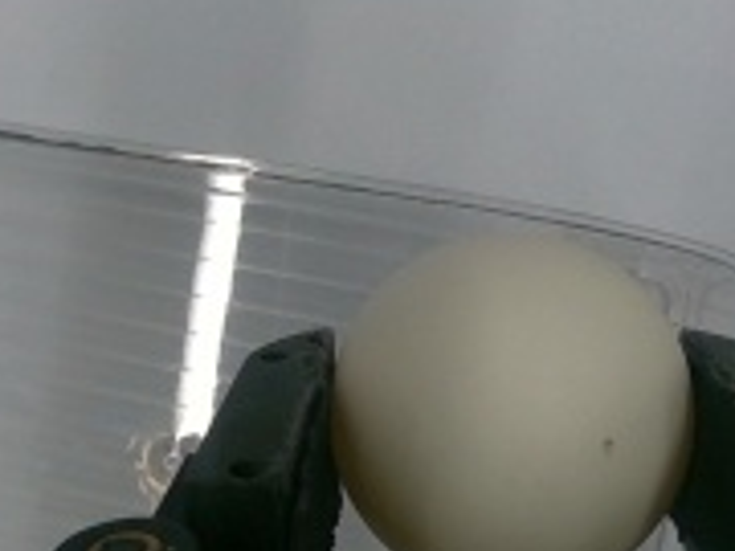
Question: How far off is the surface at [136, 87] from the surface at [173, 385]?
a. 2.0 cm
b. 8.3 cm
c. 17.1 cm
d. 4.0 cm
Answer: b. 8.3 cm

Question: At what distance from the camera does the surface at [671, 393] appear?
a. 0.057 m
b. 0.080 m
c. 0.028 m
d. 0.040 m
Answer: b. 0.080 m

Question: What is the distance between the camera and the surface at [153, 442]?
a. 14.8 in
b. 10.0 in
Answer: b. 10.0 in

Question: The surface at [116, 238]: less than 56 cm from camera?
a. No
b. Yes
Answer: b. Yes

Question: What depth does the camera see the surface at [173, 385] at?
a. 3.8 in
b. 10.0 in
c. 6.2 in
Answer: b. 10.0 in

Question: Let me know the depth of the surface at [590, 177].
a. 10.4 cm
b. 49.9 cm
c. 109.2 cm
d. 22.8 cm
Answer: d. 22.8 cm

